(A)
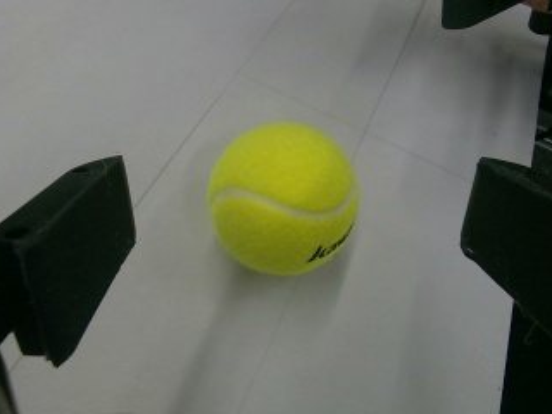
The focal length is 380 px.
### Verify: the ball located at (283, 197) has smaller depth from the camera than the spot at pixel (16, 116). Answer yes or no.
Yes

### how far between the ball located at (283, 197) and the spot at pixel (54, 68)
0.183 m

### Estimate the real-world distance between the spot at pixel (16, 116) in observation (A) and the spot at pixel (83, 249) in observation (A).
0.177 m

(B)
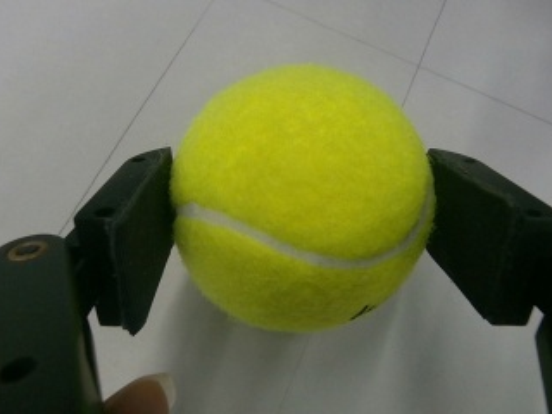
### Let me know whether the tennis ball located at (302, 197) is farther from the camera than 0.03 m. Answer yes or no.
Yes

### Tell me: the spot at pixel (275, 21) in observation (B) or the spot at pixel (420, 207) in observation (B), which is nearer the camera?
The spot at pixel (420, 207) in observation (B)

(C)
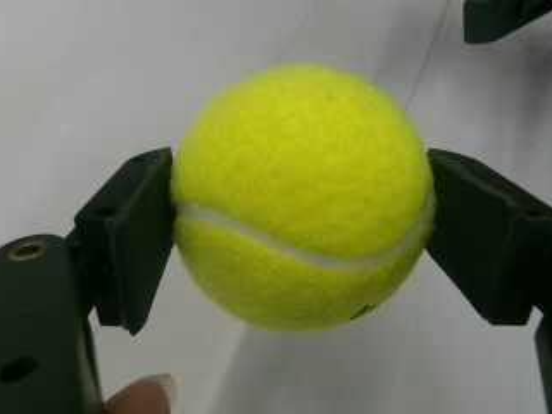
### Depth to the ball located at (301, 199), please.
0.071 m

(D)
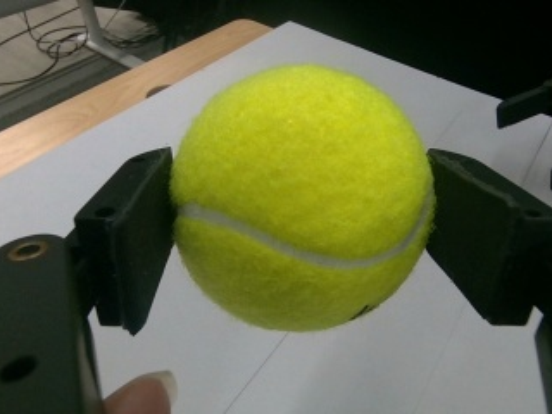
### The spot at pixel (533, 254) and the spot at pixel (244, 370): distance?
0.209 m

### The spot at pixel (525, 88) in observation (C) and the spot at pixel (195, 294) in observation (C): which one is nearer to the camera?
The spot at pixel (195, 294) in observation (C)

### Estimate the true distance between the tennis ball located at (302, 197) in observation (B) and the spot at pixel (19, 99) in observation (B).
0.129 m

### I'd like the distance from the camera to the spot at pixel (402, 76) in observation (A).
0.272 m

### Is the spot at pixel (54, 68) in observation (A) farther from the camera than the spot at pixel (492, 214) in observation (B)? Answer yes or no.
Yes

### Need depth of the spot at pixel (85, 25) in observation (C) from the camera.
0.268 m

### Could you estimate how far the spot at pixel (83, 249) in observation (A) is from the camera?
0.076 m

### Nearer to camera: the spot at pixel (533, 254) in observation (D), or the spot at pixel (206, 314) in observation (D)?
The spot at pixel (533, 254) in observation (D)

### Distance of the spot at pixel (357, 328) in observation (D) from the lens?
0.268 m

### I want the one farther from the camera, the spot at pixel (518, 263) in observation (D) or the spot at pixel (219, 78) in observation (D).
The spot at pixel (219, 78) in observation (D)

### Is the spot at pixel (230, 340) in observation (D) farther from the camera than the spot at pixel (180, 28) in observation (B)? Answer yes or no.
Yes

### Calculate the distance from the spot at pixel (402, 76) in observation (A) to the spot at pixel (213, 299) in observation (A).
0.208 m

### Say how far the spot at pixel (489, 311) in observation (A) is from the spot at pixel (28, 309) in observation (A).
0.205 m

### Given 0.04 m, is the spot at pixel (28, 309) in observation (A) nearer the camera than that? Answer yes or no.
No

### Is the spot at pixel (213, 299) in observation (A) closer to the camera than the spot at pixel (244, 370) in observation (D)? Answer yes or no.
Yes

